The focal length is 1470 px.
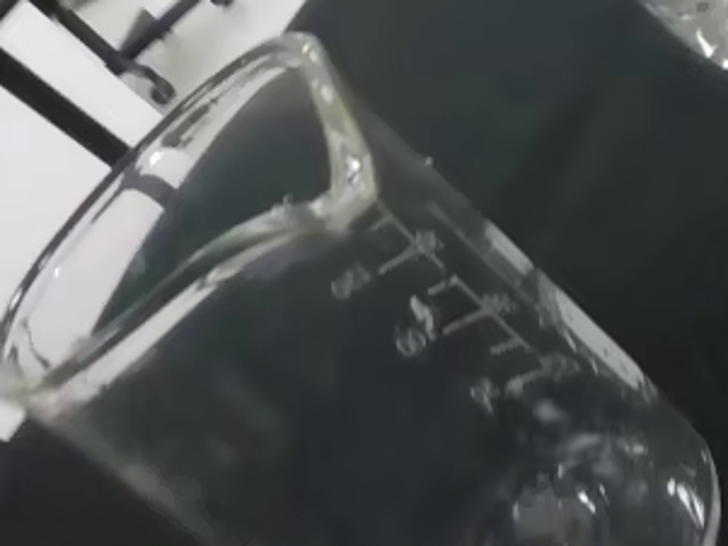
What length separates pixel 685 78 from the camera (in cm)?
33.6

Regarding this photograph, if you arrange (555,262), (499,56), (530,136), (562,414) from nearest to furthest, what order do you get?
(562,414), (555,262), (530,136), (499,56)

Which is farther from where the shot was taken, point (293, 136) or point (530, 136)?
point (530, 136)

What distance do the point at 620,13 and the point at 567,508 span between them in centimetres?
19.9

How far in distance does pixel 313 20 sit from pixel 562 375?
1.266 ft

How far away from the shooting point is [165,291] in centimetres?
18.4

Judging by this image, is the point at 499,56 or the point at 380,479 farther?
the point at 499,56

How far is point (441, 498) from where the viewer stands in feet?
0.69

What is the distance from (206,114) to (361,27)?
0.31m

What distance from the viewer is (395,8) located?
525 mm

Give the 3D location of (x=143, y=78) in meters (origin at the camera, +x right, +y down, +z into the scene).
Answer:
(-0.400, -0.356, 2.708)

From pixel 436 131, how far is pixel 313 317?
237 mm

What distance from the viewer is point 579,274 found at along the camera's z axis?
1.028 ft

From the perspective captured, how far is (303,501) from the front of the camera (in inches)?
8.04

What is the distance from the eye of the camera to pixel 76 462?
17.62 inches

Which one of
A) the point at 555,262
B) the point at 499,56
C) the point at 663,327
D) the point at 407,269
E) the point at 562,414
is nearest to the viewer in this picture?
the point at 407,269

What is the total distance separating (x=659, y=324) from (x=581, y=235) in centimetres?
4.8

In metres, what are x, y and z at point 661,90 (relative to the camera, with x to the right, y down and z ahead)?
(0.070, -0.043, 0.341)

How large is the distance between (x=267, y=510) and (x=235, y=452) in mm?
11

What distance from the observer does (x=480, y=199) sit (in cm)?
37.2

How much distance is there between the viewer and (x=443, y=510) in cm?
21.1

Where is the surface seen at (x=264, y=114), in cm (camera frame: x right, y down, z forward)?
(-1.5, -2.4, 22.2)

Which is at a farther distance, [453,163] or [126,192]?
[453,163]
